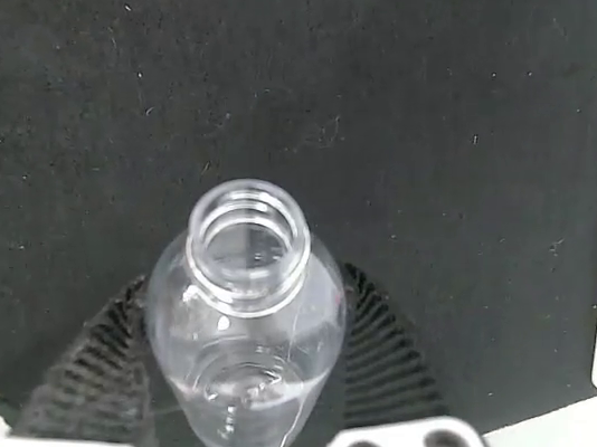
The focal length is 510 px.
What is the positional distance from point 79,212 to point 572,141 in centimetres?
20.7

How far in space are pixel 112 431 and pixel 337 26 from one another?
156 mm

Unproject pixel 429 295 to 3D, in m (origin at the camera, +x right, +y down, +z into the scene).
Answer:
(0.058, 0.032, 0.229)

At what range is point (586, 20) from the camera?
0.710 feet

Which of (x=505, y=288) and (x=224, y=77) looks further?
(x=505, y=288)

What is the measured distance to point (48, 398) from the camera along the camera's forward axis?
87 millimetres

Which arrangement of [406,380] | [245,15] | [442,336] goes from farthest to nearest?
1. [442,336]
2. [245,15]
3. [406,380]

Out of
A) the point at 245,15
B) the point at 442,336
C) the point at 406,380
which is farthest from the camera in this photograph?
the point at 442,336

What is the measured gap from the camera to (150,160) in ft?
0.59

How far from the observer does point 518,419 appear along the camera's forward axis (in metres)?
0.26

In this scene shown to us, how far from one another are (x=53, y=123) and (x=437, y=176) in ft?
0.49

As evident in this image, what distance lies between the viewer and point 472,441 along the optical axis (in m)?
0.08

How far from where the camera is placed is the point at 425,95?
205 mm

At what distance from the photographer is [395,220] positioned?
0.21 meters

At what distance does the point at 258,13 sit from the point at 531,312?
18.3cm

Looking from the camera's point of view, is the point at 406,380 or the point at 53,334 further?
the point at 53,334

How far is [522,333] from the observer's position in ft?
0.82

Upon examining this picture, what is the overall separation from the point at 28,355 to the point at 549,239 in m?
0.23

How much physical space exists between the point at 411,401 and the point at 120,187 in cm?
13.1

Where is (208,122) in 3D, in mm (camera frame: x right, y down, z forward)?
(-33, -37, 184)

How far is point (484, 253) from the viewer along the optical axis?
0.759 ft

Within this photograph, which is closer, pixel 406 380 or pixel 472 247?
pixel 406 380

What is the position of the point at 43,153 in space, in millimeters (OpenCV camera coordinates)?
(-88, -24, 171)
